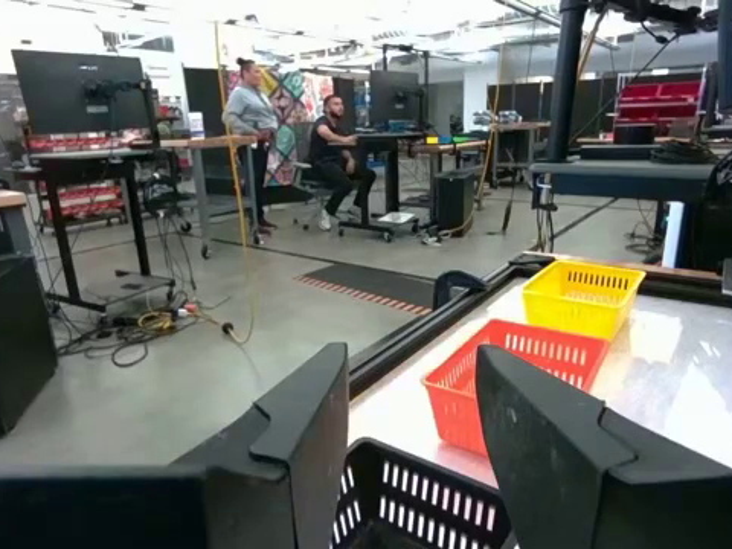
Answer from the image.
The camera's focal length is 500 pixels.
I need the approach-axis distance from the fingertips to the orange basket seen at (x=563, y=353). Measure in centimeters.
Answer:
30.7
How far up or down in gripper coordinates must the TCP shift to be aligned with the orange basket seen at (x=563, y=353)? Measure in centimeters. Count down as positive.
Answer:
16.2
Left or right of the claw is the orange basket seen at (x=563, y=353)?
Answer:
right
